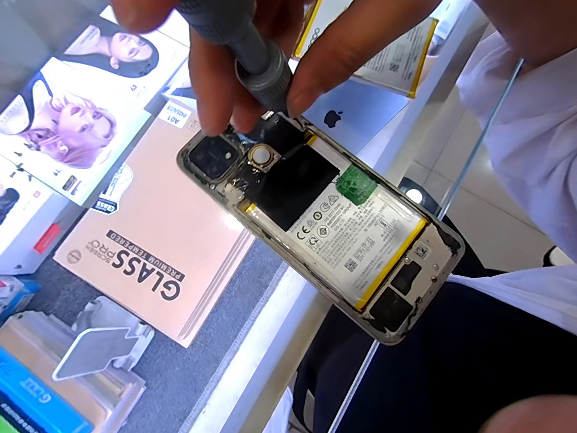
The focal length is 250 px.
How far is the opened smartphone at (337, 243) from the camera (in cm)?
14.6
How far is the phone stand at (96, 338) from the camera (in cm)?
34.7
